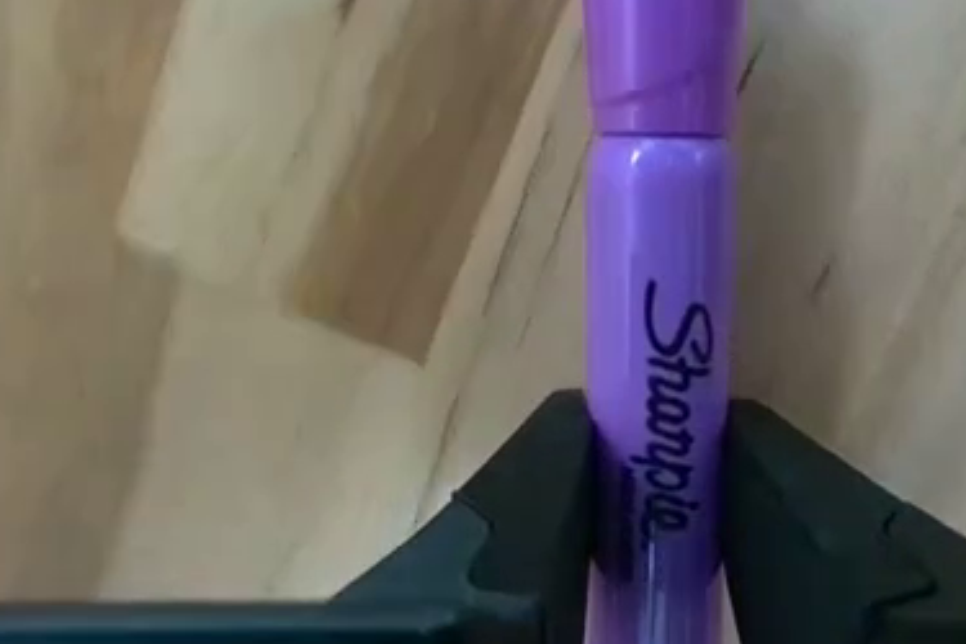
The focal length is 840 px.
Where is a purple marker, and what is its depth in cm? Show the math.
Pixel: (658, 264)
Endpoints: (588, 303), (730, 303)
Size in the image = 730 − 588 = 142 px
Physical size ≈ 1.5 cm
Distance = focal length × physical size / size in the image = 840 × 1.5 / 142 = 8.9 cm
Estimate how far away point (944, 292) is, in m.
0.093
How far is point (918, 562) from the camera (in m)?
0.064
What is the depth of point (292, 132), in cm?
9.6
